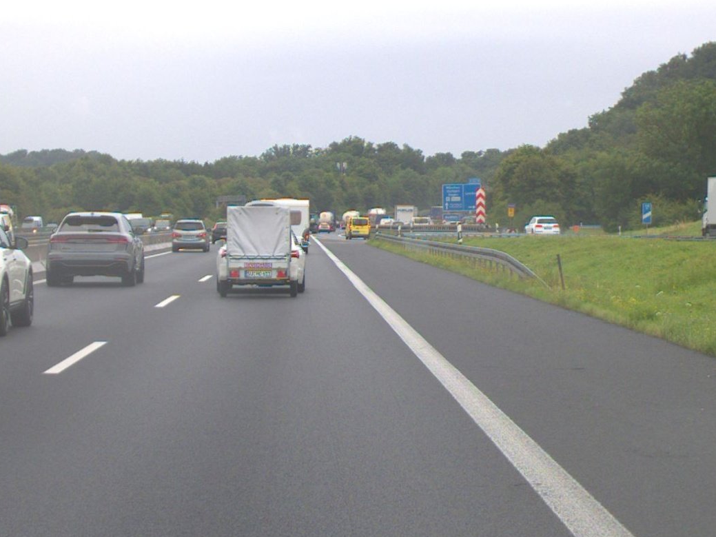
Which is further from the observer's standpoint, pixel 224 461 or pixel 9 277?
pixel 9 277

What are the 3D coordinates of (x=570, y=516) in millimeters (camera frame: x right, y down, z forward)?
(1093, 1268, 12166)

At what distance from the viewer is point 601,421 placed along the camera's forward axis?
709 inches

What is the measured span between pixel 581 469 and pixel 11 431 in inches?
178

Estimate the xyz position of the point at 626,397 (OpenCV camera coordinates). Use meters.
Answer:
(2.31, 1.10, 20.36)

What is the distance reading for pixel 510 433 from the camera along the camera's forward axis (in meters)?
16.9

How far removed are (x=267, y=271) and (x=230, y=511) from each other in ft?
108

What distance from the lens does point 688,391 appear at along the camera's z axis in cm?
2132

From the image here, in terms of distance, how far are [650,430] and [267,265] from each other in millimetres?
28393

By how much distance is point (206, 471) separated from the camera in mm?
14534

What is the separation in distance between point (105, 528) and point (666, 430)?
6.55 m

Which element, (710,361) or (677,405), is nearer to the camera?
(677,405)

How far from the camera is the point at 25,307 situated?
30327 mm

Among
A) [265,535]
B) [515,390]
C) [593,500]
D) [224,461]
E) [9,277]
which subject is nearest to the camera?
[265,535]

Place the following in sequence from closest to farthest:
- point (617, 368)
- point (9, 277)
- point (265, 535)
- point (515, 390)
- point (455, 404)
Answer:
1. point (265, 535)
2. point (455, 404)
3. point (515, 390)
4. point (617, 368)
5. point (9, 277)

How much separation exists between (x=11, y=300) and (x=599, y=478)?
16.4m

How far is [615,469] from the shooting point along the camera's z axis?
47.7 feet

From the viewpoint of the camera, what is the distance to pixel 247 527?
11.8 meters

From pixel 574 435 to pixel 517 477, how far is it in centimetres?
251

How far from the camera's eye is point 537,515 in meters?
12.2

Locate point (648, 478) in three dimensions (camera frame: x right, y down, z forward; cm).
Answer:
(176, 126, 1436)

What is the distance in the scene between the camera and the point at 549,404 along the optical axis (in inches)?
770

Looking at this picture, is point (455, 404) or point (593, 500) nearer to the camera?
point (593, 500)
